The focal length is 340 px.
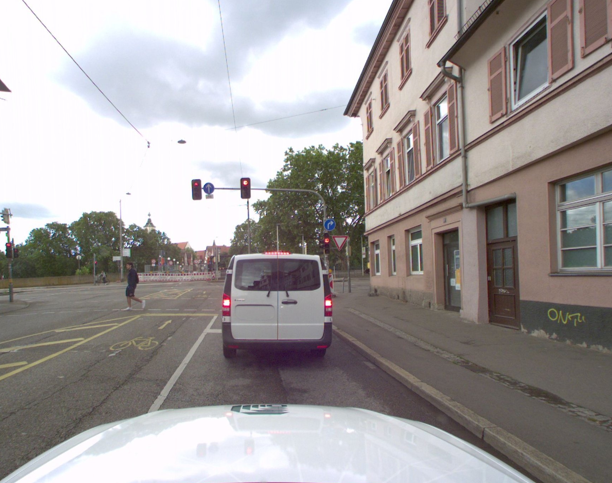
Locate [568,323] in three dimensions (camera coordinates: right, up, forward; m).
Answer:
(4.83, -1.57, 7.19)

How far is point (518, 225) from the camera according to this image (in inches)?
334

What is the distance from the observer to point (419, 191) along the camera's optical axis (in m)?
13.5

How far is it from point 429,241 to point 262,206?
35.5 meters

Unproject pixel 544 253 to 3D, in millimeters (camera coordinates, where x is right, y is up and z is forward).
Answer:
(4717, -305, 7811)

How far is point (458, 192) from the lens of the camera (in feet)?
35.1

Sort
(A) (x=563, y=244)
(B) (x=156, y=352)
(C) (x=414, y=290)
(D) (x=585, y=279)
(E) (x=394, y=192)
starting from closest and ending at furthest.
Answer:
(B) (x=156, y=352) → (D) (x=585, y=279) → (A) (x=563, y=244) → (C) (x=414, y=290) → (E) (x=394, y=192)

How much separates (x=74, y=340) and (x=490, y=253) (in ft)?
34.3

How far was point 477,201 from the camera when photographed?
963 cm

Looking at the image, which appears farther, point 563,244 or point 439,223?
point 439,223

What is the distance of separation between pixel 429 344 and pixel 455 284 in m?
4.79

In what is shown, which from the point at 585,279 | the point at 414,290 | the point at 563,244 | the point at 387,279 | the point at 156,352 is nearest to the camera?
the point at 156,352

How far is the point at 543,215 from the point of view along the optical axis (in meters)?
7.87

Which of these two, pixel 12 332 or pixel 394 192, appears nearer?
pixel 12 332

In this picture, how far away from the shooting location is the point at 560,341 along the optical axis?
7.28 m

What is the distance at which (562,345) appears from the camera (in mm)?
6996

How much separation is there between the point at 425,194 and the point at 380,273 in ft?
19.6

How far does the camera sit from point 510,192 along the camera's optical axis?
28.4 feet

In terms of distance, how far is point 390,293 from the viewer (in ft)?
53.9

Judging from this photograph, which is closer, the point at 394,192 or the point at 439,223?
the point at 439,223

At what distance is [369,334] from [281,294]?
10.6 feet

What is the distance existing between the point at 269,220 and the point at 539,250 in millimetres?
37510

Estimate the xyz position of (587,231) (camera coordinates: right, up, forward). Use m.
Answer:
(4.97, 0.13, 7.12)
